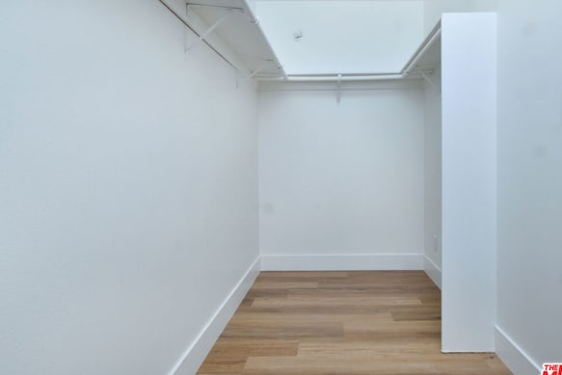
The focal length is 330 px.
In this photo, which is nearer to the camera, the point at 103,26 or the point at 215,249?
the point at 103,26

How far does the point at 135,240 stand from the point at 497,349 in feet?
6.96

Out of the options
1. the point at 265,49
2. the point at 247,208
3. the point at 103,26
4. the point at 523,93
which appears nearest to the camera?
the point at 103,26

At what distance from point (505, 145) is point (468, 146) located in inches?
7.2

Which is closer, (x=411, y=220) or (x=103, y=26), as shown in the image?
(x=103, y=26)

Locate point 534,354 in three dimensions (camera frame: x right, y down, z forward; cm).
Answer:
(125, 82, 165)

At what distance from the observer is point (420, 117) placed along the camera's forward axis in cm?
358

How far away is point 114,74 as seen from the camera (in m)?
1.17

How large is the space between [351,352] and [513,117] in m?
1.65

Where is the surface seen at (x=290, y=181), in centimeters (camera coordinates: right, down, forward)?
(11, -6, 369)

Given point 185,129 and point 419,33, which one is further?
point 419,33

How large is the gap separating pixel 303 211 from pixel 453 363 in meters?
2.06

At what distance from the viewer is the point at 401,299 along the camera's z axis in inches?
113

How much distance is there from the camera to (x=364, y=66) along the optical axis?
3595 millimetres

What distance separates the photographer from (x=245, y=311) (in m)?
2.68

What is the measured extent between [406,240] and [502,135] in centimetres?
193

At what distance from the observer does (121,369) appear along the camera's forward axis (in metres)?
1.19

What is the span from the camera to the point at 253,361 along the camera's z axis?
1.99 meters

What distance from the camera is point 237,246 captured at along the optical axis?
2789 millimetres

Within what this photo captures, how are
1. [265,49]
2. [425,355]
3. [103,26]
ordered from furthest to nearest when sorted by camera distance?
1. [265,49]
2. [425,355]
3. [103,26]

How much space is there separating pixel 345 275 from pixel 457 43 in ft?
7.79

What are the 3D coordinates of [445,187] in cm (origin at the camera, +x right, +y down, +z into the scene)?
(100, 0, 202)

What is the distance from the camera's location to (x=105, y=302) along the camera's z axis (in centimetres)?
111
